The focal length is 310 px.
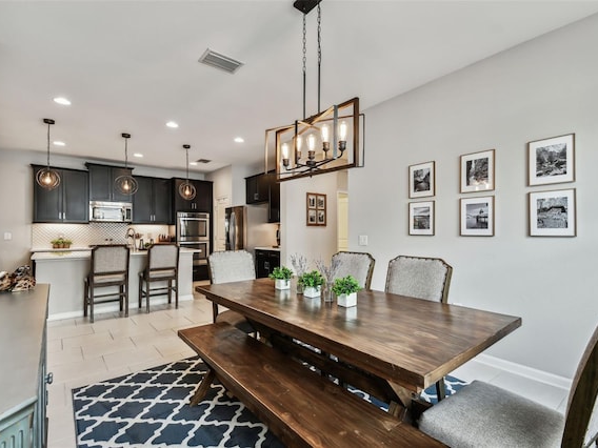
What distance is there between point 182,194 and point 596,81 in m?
5.75

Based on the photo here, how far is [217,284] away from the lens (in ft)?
9.29

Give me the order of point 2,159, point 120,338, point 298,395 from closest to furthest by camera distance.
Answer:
point 298,395
point 120,338
point 2,159

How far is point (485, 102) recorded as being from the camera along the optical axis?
282cm

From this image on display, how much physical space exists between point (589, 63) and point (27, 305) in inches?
154

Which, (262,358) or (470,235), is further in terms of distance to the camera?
(470,235)

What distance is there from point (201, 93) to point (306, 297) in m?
2.59

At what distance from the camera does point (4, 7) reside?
86.2 inches

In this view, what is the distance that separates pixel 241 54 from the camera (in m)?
2.72

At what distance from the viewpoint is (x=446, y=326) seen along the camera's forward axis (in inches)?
62.7

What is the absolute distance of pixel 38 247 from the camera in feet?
20.9

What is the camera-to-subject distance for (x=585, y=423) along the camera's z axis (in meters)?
0.98

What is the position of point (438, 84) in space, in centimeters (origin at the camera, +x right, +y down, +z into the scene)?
(143, -142, 316)

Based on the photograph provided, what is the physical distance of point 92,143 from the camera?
5539 millimetres

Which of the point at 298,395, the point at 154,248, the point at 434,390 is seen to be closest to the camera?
the point at 298,395

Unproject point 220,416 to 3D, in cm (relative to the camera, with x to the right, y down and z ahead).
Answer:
(-53, 130, 213)

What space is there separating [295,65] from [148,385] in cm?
305

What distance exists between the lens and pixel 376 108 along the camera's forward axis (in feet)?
12.5

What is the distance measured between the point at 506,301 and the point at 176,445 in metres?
2.72

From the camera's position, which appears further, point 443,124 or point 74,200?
point 74,200

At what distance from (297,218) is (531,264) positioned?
3.99 metres

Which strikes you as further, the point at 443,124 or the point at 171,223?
the point at 171,223

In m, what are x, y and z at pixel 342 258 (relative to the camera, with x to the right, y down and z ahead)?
(0.43, 0.34, 3.06)
